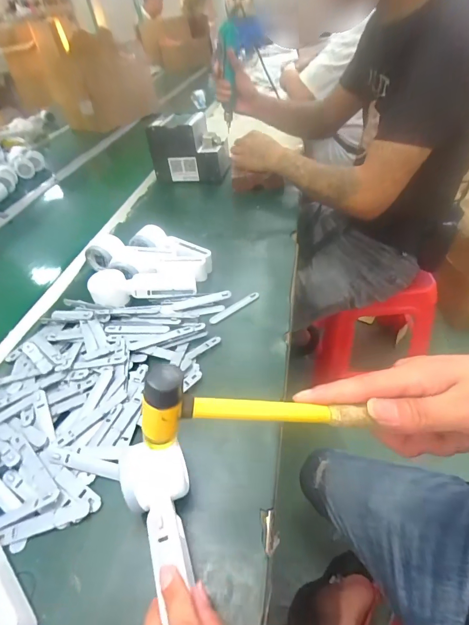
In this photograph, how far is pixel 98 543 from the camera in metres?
0.32

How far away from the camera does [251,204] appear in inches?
32.37

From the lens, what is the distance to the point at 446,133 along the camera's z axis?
71.1 centimetres

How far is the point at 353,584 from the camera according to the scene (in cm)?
69.4

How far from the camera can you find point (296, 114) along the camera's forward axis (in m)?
1.01

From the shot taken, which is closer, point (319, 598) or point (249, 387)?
point (249, 387)

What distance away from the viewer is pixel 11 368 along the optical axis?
499 millimetres

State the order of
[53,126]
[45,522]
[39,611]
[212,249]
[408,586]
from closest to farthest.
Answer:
[39,611], [45,522], [408,586], [212,249], [53,126]

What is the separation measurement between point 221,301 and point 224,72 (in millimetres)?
601

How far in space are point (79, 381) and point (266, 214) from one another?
20.98 inches

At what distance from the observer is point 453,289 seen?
1.33m

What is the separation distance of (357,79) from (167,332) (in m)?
0.95

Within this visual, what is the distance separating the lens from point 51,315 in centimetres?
57.1

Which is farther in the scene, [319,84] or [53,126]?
[53,126]

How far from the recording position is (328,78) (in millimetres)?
1250

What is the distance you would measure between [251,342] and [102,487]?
252 mm

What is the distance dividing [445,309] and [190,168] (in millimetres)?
1111

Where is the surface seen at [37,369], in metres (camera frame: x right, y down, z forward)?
(-0.263, 0.076, 0.461)

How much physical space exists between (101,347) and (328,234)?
2.234 ft

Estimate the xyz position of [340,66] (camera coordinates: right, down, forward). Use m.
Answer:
(0.386, -0.898, 1.259)

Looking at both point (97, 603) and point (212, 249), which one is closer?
point (97, 603)

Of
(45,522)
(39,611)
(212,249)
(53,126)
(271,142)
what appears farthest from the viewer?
(53,126)

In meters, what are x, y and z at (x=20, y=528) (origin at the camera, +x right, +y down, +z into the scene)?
(-0.206, 0.208, 0.331)
